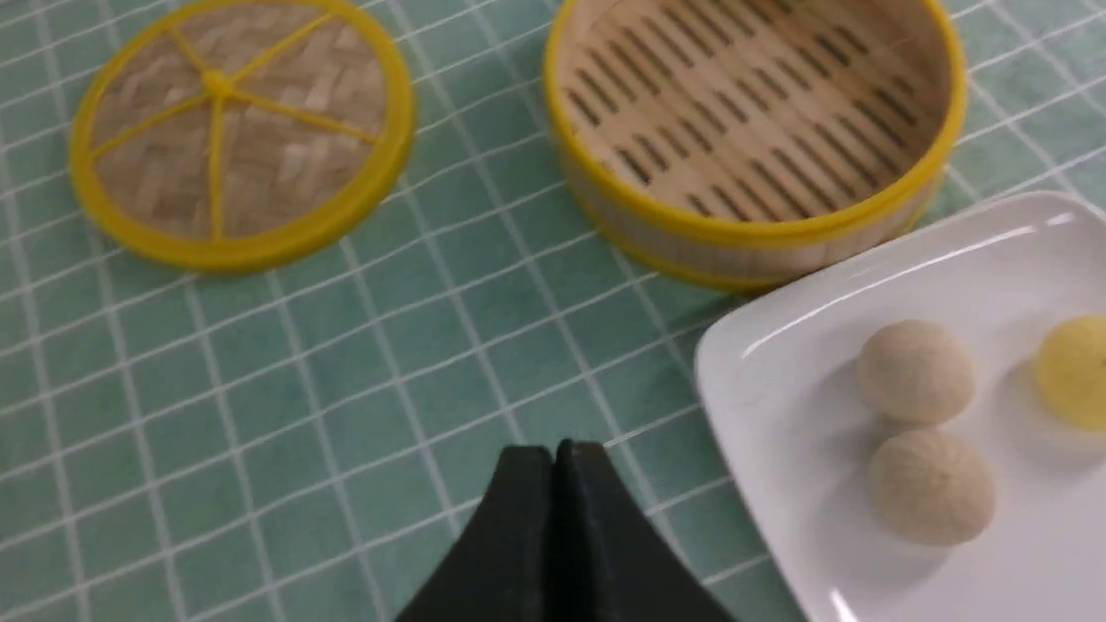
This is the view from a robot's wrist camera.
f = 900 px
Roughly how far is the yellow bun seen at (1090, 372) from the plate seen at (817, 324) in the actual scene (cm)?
12.0

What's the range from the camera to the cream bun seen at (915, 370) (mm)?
419

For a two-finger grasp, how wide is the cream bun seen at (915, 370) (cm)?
5.1

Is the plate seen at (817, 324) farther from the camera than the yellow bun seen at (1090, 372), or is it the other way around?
plate

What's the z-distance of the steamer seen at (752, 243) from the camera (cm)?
44.4

